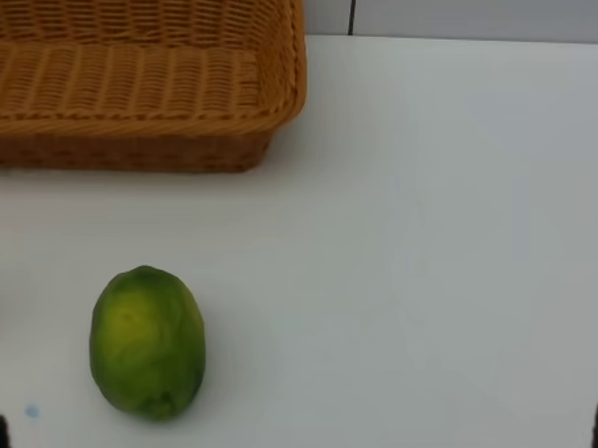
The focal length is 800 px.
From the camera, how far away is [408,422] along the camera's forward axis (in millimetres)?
423

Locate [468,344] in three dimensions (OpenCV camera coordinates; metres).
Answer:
(0.096, 0.069, 0.459)

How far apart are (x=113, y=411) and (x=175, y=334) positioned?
0.229ft

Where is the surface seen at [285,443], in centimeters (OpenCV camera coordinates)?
(-0.7, 11.3, 41.1)

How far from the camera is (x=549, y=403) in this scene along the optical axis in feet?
1.42

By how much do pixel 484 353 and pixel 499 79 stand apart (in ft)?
0.87

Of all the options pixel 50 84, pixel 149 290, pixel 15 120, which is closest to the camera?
pixel 149 290

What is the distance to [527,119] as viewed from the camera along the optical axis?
60.5cm

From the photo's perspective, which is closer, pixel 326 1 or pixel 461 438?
pixel 461 438

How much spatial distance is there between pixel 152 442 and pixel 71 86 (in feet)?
1.02

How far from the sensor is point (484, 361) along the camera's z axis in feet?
1.48

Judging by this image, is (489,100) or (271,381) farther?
(489,100)

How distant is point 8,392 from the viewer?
42.8cm

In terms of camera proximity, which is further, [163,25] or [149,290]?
[163,25]

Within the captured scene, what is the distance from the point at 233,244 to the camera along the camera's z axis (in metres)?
0.51

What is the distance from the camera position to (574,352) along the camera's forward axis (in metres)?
0.46

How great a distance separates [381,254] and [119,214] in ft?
0.57

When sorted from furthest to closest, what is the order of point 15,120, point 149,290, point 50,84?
point 50,84
point 15,120
point 149,290

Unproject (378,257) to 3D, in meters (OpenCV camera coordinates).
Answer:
(0.050, 0.021, 0.504)

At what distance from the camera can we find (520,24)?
663mm

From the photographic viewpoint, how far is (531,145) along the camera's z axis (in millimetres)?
585

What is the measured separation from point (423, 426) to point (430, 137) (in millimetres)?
238

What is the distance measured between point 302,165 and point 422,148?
88 mm
